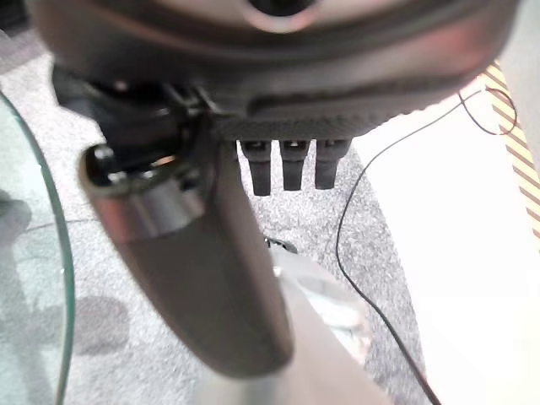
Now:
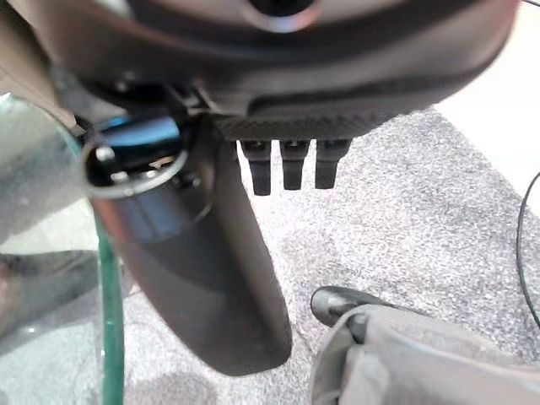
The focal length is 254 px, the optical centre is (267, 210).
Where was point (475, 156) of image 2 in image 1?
hidden
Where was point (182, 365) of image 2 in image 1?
[93, 290]
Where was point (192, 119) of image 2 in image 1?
on the gripper
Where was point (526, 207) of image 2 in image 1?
[365, 174]
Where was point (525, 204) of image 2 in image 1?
[364, 172]
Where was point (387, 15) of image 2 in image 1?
on the gripper
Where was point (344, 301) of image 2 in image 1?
hidden
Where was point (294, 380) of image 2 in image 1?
hidden
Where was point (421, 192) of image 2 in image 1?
hidden
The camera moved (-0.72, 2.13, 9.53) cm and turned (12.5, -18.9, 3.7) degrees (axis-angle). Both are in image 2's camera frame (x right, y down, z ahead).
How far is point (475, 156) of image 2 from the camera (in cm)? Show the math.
Match in image 1: hidden, so can't triangulate
Estimated depth ≈ 45.1 cm
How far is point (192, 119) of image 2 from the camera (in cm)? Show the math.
Match in image 1: it moves with the camera, so can't triangulate
Estimated depth ≈ 6.0 cm
